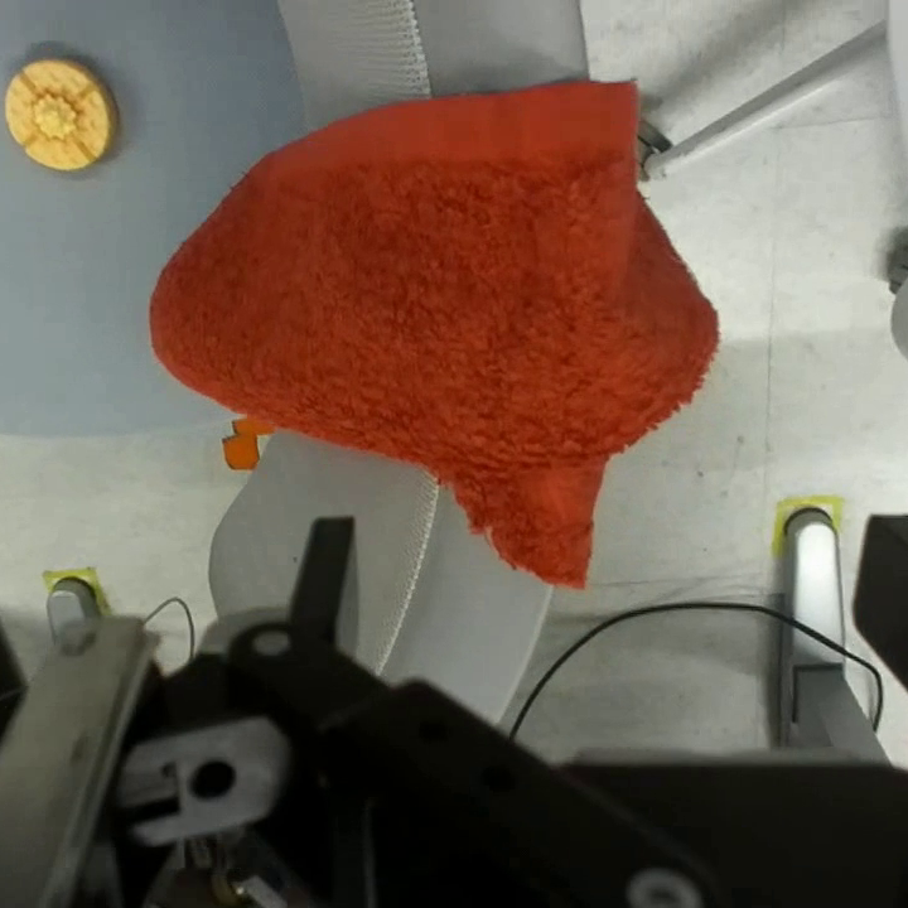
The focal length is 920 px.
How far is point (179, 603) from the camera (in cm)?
136.5
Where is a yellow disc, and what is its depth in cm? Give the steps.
Position in the image: (59, 98)
Edges: (5, 114), (115, 114)
Size in pixels = 115 - 5 = 110 px
True size: about 7.3 cm
Depth = focal length * true size / size in pixels = 920 * 7.3 / 110 = 61.1 cm
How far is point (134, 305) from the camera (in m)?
0.702
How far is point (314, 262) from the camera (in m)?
0.303
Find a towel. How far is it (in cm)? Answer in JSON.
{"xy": [429, 300], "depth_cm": 26.0}
